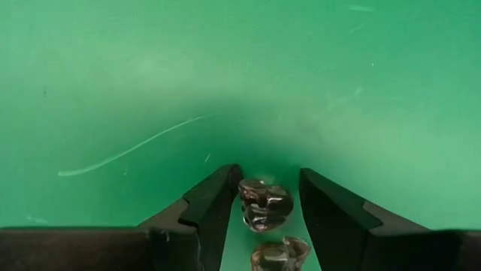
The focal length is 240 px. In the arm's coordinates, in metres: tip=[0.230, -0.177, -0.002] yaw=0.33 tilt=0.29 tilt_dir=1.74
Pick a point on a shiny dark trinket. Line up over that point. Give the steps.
Shiny dark trinket: at (264, 204)
Going straight down, the gripper lands at: (267, 178)
Error right in the image ≈ -0.003 m
Error up in the image ≈ -0.006 m
Image right, in the arm's axes = (cos(yaw), sin(yaw)) = (cos(0.33), sin(0.33)) = (0.946, 0.324)
Image up, in the arm's axes = (-sin(yaw), cos(yaw)) = (-0.324, 0.946)
Move = error right · image right + error up · image up = -0.003 · (0.946, 0.324) + (-0.006) · (-0.324, 0.946) = (-0.001, -0.007) m
New position = tip + move = (0.230, -0.177) + (-0.001, -0.007) = (0.229, -0.184) m
Distance to move = √((-0.001)² + (-0.007)²) = 0.007 m
Already lined up (within 0.02 m)? 0.007 < 0.02, so yes
